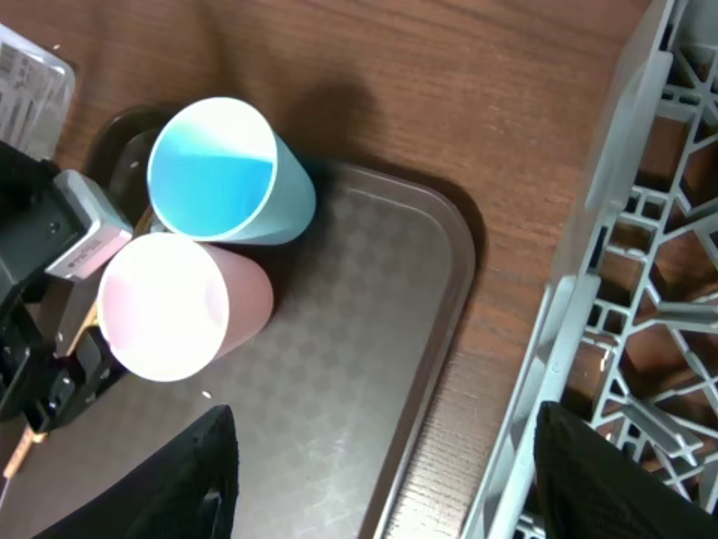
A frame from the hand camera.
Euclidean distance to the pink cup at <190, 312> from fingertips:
0.225 meters.
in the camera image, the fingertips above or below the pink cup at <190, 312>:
Below.
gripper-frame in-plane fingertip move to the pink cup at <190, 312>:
Left: 0.119 meters; down: 0.072 meters.
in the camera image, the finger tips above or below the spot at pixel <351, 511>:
Above.
